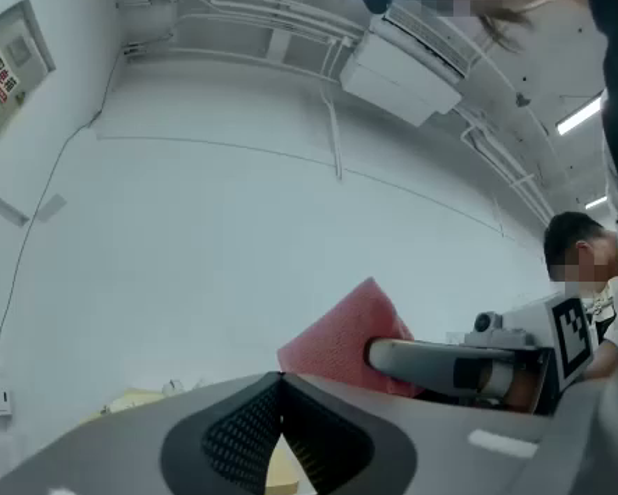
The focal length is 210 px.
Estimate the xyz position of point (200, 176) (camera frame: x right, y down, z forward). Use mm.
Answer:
(-601, -413, 1069)

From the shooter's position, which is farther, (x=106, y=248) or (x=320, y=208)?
(x=320, y=208)

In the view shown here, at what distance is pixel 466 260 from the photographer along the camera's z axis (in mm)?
1692

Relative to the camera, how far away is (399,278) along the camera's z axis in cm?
131.4

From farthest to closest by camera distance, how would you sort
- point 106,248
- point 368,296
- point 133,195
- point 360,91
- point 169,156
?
point 360,91, point 169,156, point 133,195, point 106,248, point 368,296

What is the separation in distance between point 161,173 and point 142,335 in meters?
0.869

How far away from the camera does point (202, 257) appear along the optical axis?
0.932m

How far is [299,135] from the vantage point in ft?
4.735

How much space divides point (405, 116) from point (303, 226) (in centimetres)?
156.2

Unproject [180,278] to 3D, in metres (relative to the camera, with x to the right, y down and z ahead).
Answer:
(-0.595, 0.137, 0.862)

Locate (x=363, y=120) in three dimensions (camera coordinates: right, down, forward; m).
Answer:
(0.522, -1.182, 1.826)

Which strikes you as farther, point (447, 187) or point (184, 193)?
point (447, 187)

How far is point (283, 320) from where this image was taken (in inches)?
38.16

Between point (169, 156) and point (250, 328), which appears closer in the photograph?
point (250, 328)

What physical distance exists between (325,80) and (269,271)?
175.3 centimetres

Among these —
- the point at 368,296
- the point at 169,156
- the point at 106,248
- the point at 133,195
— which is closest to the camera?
the point at 368,296

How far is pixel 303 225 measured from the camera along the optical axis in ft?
3.915

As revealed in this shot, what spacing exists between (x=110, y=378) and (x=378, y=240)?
5.412 ft

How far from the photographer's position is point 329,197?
4.378ft

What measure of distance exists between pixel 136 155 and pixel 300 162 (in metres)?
1.030

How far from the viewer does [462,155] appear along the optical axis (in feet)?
8.102

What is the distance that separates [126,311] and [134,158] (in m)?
0.890

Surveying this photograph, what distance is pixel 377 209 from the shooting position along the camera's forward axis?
57.25 inches
